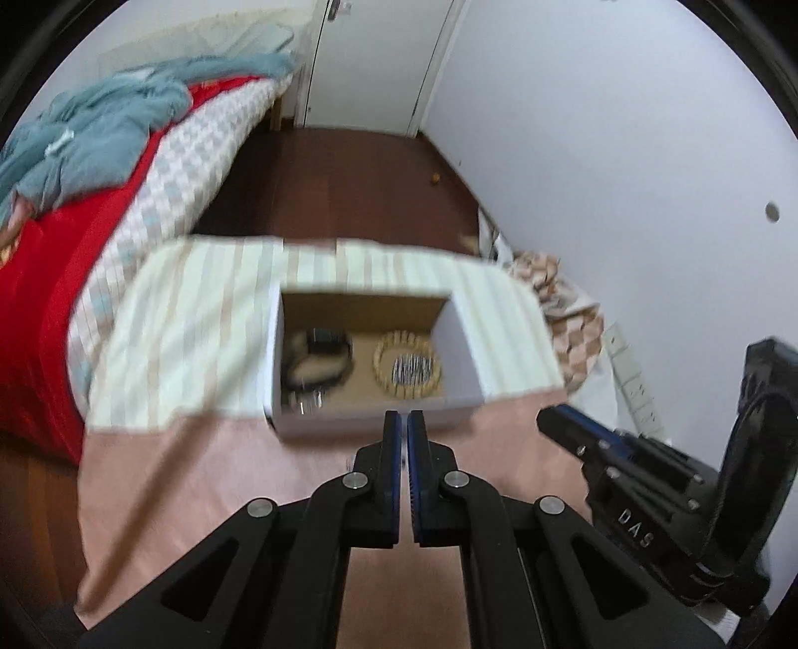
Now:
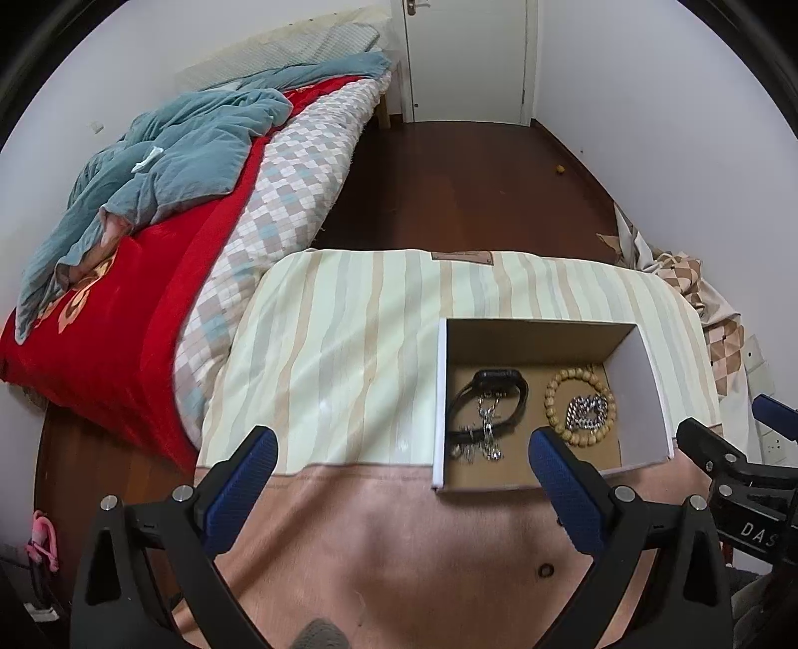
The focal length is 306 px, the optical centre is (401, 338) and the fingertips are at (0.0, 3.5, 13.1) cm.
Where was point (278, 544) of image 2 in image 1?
[154, 490]
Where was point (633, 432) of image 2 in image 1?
[454, 385]
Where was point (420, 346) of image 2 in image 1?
[265, 317]
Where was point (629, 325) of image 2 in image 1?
[443, 297]
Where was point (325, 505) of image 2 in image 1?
[189, 451]
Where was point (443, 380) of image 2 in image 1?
[279, 340]
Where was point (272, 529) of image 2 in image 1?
[148, 474]
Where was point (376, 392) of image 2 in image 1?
[228, 354]
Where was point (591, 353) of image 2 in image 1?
[416, 322]
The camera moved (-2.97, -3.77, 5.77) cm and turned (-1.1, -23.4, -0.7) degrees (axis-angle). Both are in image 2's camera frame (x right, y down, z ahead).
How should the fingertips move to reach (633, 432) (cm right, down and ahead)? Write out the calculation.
Same point in image 1: (454, 385)
Lens distortion: too large to triangulate
Depth ~ 19.8 cm
Right of the camera ~ 19.9 cm
Down from the camera ~ 8.0 cm
Offset = (right, down, depth) - fingertips = (19.9, 8.0, 19.8) - (0.0, 3.5, 13.1) = (19.9, 4.5, 6.7) cm
Between the fingers? no
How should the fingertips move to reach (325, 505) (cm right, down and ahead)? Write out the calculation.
Same point in image 1: (189, 451)
Lens distortion: noticeable, but triangulation still works here
With the camera's turn undone = (189, 451) rotated by (1.1, 23.4, 0.7) degrees = (339, 425)
Shift in y = 425 - 505 = -80 px
Pixels from centre = 425 - 338 = 87 px
Depth = (focal length * move down - pixels from centre * move ahead) / shift = (306 * (-3.77) - 87 * 5.77) / (-80) = (-1153.62 - 501.99) / (-80) = -1655.61 / (-80) = 20.7 cm
Right of the camera ~ -5.8 cm
Down from the camera ~ 13.0 cm
Offset = (right, down, depth) - fingertips = (-5.8, 13.0, 20.7) - (0.0, 3.5, 13.1) = (-5.8, 9.5, 7.6) cm
Between the fingers? no
